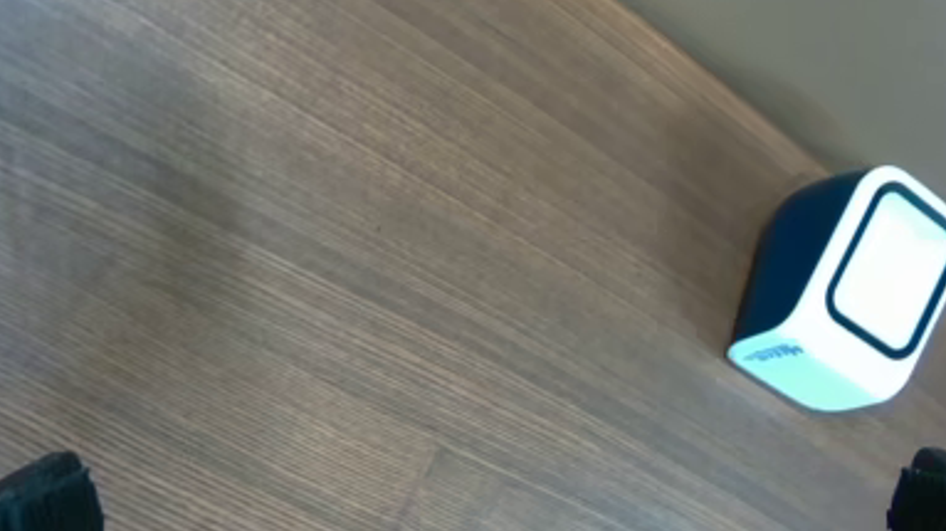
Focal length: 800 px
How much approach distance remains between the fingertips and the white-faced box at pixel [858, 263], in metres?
0.300

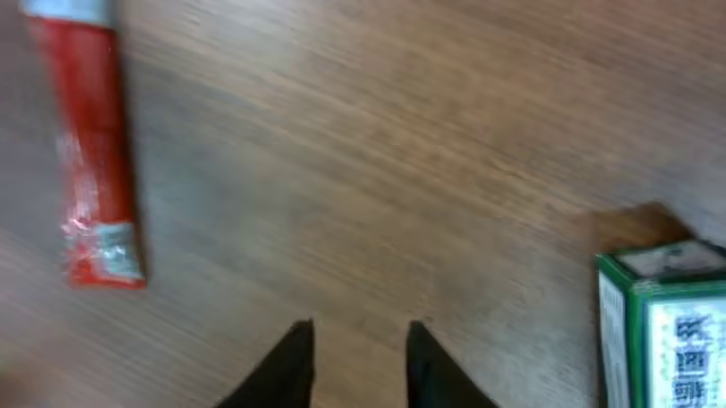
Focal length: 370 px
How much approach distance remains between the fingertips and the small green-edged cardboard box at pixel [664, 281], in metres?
0.012

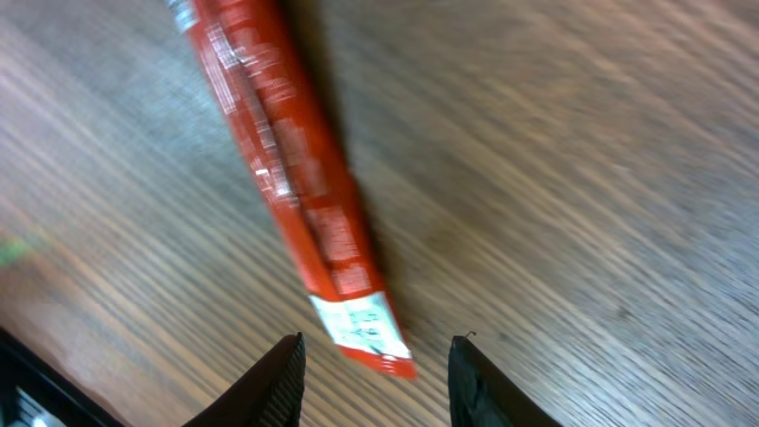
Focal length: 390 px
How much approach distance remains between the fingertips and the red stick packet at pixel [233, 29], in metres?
0.031

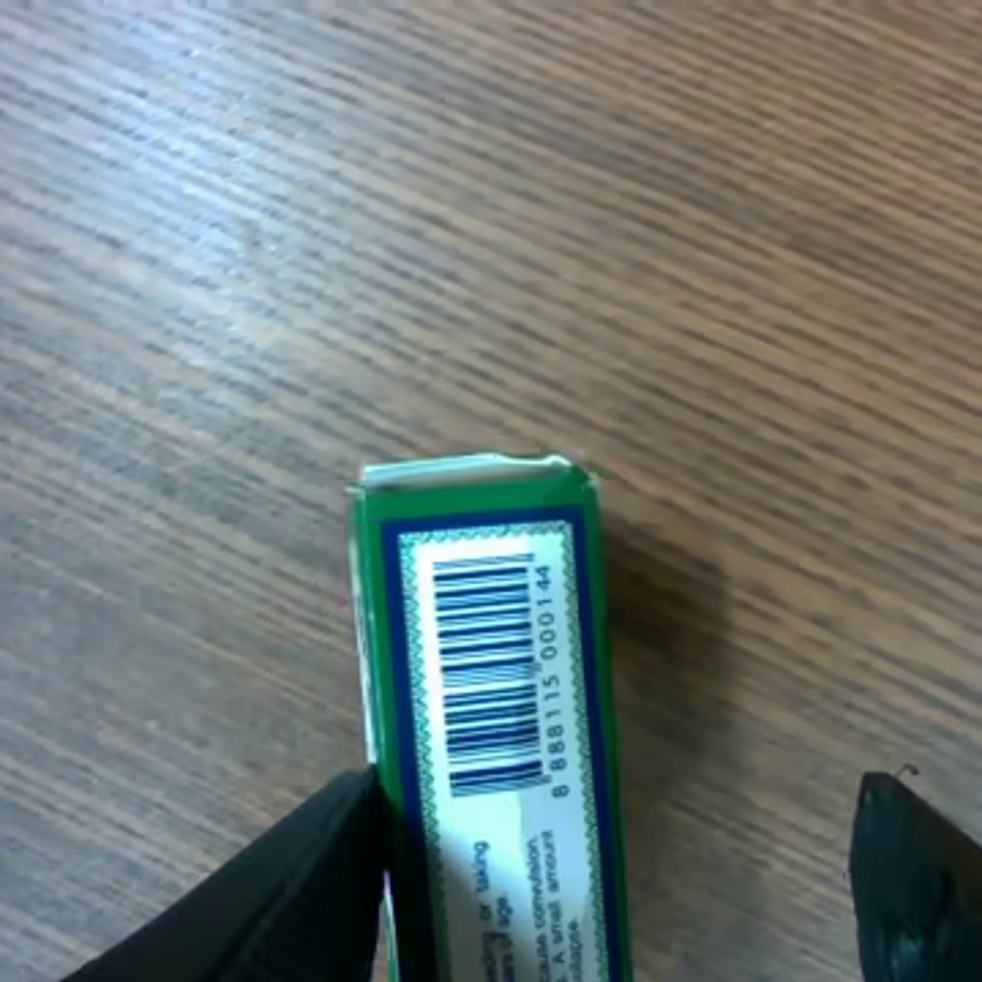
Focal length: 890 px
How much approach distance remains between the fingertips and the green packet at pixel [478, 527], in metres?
0.005

